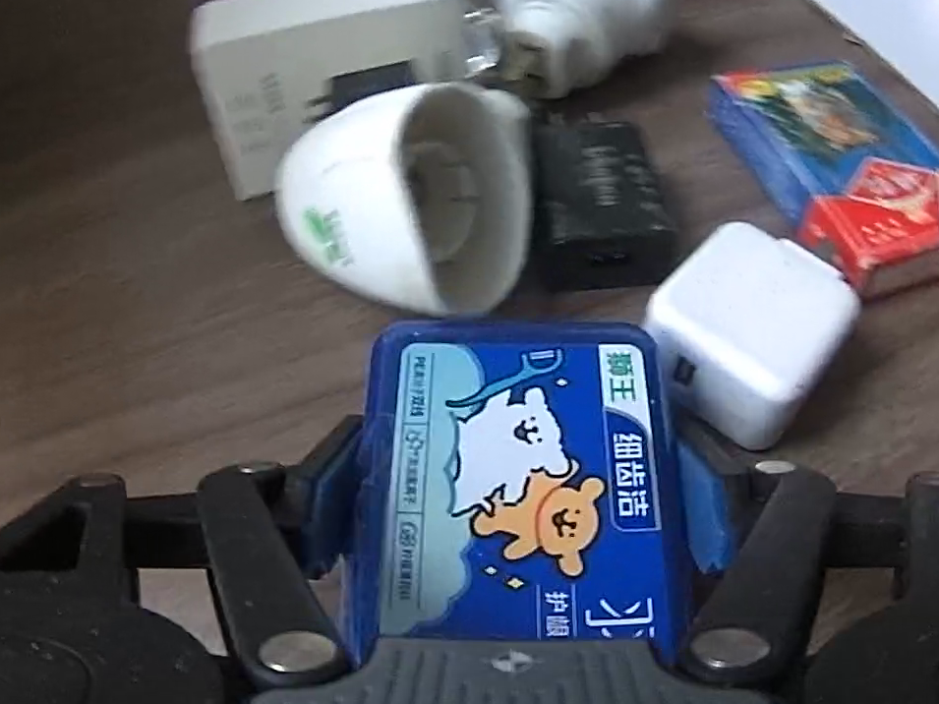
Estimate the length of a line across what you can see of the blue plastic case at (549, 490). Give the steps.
True size ≈ 5.4 cm
Edge pixels: (361, 490), (678, 490)
Size in pixels = 678 - 361 = 317 px
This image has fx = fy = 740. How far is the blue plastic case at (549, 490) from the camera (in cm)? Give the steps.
Depth = focal length × true size / size in pixels = 740 × 5.4 / 317 = 12.6 cm
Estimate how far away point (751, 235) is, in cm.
16.9
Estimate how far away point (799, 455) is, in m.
0.16
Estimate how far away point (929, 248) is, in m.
0.18
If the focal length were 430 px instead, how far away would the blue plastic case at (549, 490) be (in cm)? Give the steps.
Depth = focal length × true size / size in pixels = 430 × 5.4 / 317 = 7.3 cm
